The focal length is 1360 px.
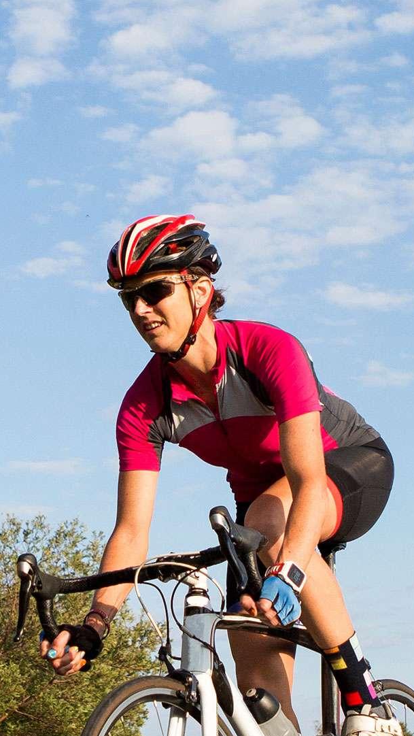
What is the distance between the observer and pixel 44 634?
155 inches

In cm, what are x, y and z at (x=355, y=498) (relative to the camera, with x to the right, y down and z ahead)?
(54, 48, 493)

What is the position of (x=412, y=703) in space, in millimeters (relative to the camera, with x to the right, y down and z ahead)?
(803, 1308, 5264)

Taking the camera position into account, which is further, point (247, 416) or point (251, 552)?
point (247, 416)

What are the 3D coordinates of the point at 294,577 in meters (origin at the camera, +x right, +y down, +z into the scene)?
(0.26, 0.62, 3.97)

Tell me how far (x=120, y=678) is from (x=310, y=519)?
1707 cm

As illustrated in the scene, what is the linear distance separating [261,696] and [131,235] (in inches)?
57.8

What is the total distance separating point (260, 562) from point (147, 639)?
58.7 ft

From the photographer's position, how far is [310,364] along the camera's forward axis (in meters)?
4.49

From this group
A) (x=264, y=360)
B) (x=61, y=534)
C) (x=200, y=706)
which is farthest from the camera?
(x=61, y=534)

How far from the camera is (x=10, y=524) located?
22034mm

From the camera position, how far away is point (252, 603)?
3.84 m

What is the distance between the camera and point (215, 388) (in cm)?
453

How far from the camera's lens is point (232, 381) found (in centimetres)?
451

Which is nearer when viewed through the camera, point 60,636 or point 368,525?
point 60,636

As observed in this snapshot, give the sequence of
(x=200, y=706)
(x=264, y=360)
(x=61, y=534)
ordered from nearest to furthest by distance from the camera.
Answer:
1. (x=200, y=706)
2. (x=264, y=360)
3. (x=61, y=534)

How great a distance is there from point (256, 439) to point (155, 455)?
0.37m

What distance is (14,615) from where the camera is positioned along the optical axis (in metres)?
20.9

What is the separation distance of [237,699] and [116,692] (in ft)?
1.59

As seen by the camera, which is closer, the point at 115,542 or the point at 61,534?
the point at 115,542

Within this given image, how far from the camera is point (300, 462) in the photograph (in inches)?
166

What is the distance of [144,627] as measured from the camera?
2135 cm

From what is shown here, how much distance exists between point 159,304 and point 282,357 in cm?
43
